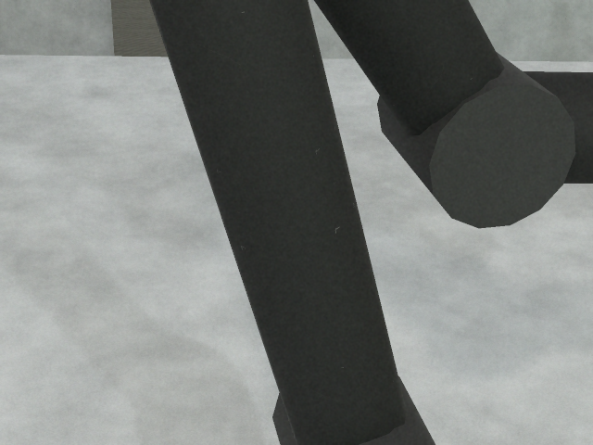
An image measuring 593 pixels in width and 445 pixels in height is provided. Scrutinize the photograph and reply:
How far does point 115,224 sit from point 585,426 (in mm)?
371

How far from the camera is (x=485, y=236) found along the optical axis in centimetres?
70.8

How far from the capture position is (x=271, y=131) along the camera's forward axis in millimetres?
245

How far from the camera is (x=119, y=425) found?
50.5 cm

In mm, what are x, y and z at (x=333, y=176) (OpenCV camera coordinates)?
(10, -13, 262)

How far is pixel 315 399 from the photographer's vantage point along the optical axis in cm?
29.5

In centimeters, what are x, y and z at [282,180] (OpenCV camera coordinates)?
(-0.4, -1.1, 25.3)

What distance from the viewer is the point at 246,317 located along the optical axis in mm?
601

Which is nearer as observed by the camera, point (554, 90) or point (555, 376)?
point (554, 90)

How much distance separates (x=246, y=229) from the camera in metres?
0.26

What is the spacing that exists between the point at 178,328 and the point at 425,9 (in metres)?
0.36

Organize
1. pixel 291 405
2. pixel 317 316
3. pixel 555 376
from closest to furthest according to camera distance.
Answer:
pixel 317 316
pixel 291 405
pixel 555 376

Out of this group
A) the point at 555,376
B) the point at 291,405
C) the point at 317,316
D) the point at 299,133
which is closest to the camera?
the point at 299,133

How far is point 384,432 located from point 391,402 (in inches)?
0.40

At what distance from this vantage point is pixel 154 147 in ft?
2.75

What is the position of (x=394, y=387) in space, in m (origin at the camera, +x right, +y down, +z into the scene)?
(0.032, 0.055, 0.307)

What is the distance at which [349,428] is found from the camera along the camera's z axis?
0.30m

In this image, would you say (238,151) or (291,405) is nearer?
(238,151)

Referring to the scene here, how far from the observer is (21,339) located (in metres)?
0.57

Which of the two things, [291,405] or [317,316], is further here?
[291,405]

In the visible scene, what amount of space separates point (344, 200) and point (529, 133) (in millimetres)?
78

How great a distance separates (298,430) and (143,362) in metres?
0.26

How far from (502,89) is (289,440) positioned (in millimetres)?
142
